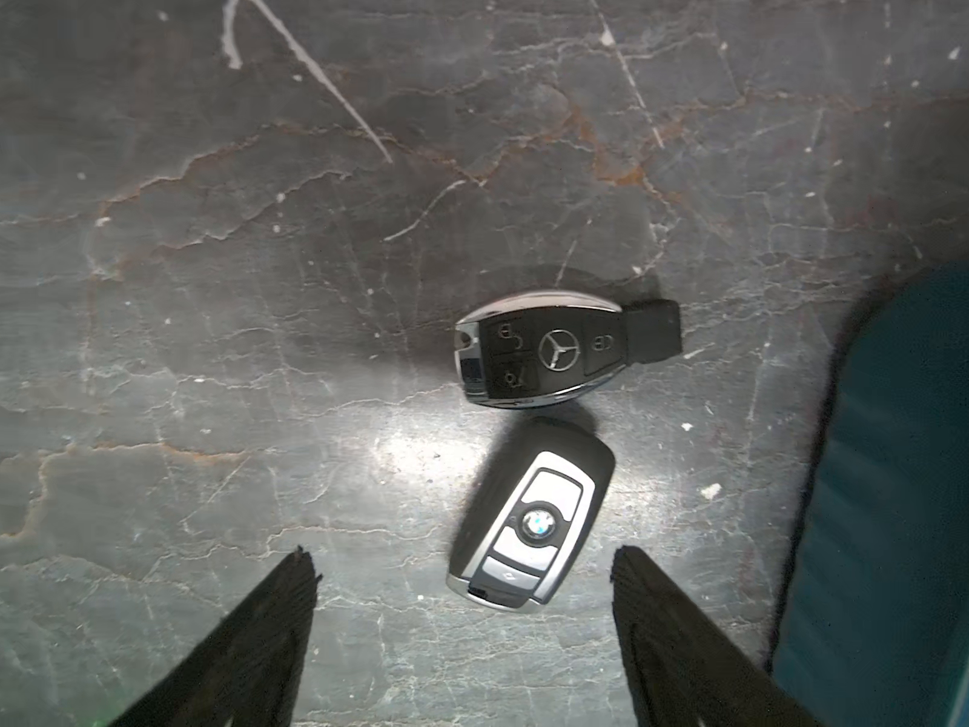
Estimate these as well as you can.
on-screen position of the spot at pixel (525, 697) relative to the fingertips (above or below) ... below
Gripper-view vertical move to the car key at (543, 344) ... up
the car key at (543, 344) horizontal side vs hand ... right
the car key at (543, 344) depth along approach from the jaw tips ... 5 cm
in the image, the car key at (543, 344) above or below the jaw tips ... above
